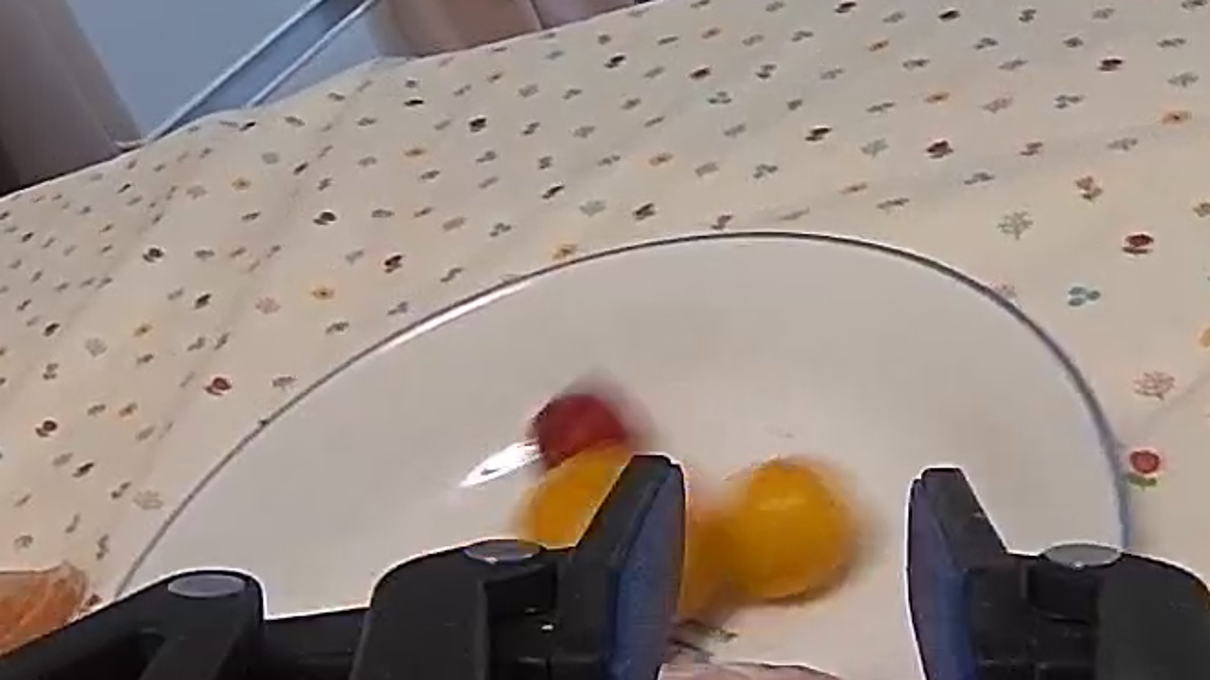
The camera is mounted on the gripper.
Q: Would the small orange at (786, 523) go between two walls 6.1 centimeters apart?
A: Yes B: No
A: A
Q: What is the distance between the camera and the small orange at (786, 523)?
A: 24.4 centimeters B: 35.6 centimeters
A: A
